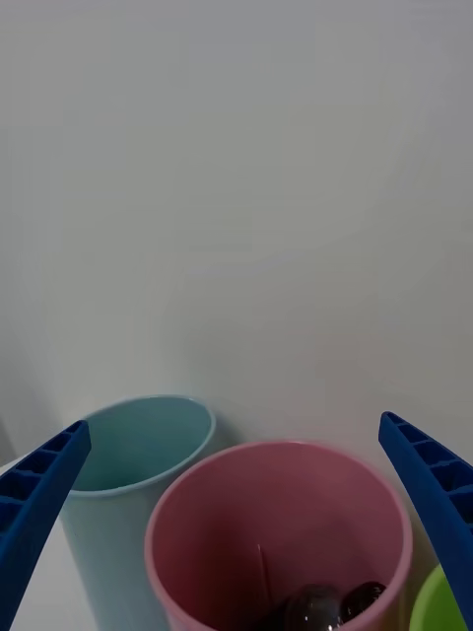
Distance of the spot at (181, 25) from the lens?
~0.302 metres
Where along the depth axis is the spot at (280, 57), counting from the camera?
~0.257 metres
Estimate how far from the lens the spot at (193, 406) is.
~0.420 metres
Report the depth value at the spot at (271, 67).
~0.264 metres
